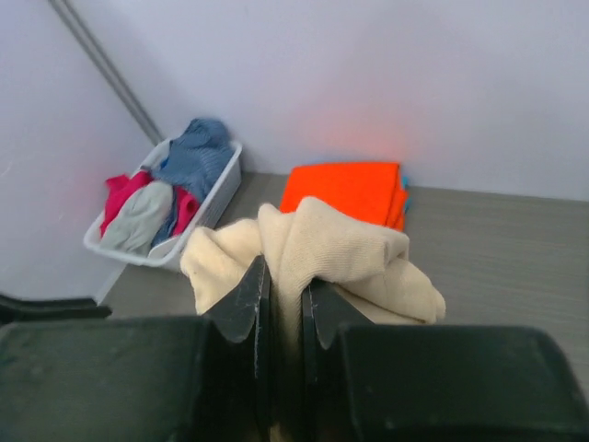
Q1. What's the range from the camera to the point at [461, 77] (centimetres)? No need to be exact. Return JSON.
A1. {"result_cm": 54}

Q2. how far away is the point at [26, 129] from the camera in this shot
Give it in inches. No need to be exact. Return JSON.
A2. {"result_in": 26}

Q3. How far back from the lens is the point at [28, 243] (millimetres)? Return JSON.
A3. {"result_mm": 701}

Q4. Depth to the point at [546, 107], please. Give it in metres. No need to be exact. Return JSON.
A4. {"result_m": 0.52}

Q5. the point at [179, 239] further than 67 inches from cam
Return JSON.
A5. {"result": false}

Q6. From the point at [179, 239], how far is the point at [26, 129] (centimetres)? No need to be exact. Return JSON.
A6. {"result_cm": 35}

